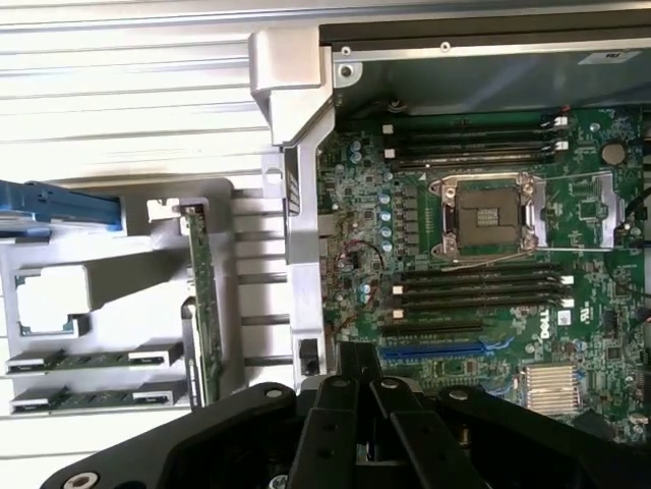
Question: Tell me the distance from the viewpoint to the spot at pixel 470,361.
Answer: 14.1 inches

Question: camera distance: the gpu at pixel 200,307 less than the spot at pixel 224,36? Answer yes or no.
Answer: yes

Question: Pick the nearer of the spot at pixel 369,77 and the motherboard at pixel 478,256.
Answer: the spot at pixel 369,77

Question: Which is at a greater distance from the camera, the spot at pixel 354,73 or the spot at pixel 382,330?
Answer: the spot at pixel 382,330

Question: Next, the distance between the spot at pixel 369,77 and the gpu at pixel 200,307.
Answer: 7.8 inches

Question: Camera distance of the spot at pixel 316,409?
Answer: 3.8 inches

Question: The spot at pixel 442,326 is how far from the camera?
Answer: 14.0 inches

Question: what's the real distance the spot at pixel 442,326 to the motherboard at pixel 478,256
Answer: 2.7 inches

